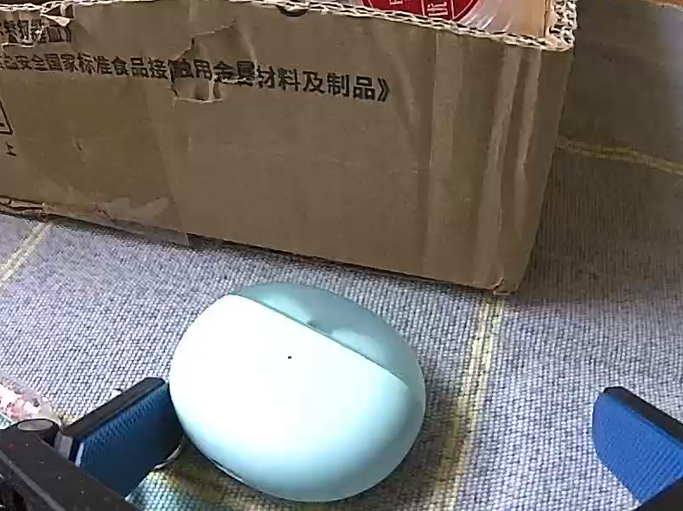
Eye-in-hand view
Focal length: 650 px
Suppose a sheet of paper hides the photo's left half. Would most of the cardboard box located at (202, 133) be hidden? Yes
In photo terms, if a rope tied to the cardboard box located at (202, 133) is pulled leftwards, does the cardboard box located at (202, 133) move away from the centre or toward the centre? Away from the centre
